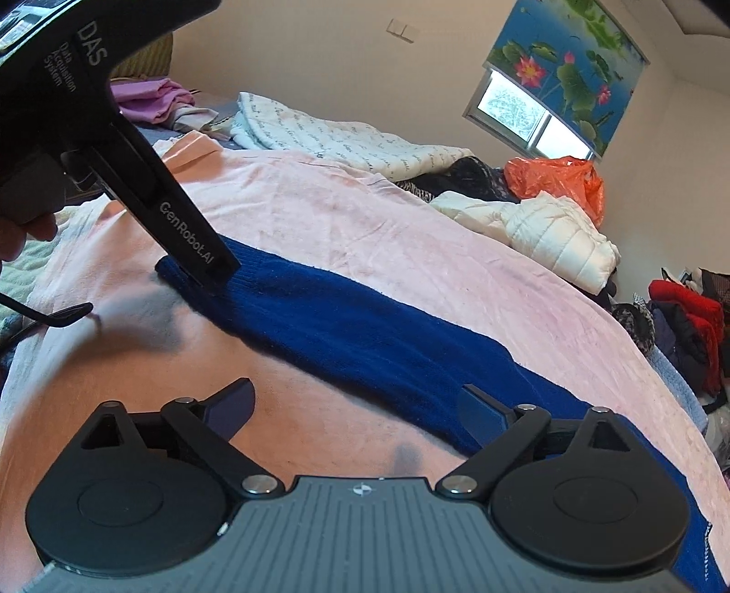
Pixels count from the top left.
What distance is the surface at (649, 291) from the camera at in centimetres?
147.0 centimetres
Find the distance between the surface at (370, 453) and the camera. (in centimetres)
17.4 centimetres
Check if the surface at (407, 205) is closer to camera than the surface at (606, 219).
Yes
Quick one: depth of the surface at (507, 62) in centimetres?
158.9 centimetres
